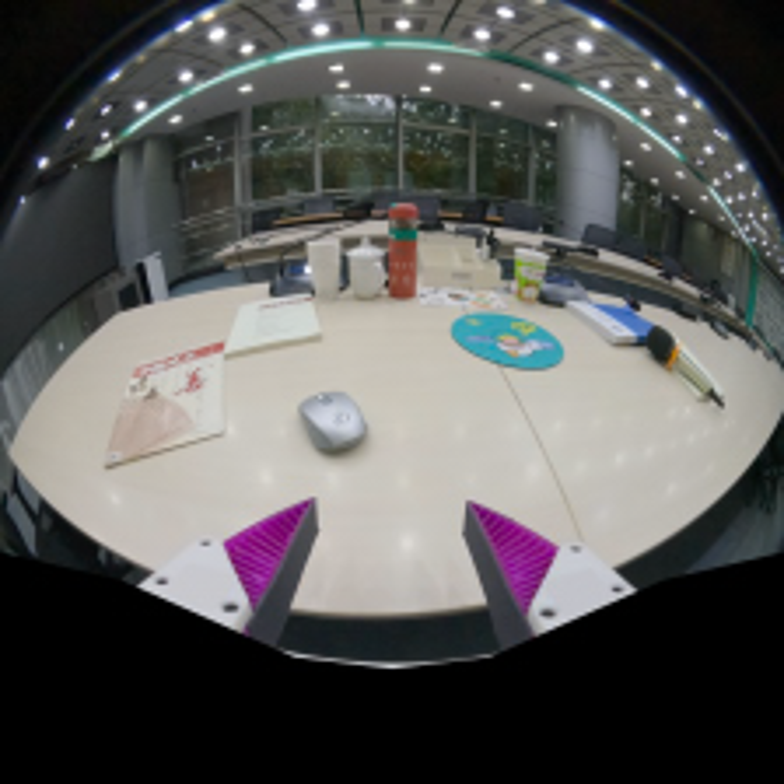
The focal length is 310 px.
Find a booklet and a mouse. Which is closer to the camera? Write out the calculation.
Booklet: at (166, 404), depth ≈ 37.0 cm
Mouse: at (334, 421), depth ≈ 31.8 cm
Compare the depths: 31.8 < 37.0
Closer: mouse
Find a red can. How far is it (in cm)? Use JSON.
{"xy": [404, 253], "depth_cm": 62.9}
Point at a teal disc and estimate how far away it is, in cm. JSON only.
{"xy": [509, 341], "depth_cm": 52.6}
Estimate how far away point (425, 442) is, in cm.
33.1
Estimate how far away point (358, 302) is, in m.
0.675
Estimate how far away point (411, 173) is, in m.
4.306
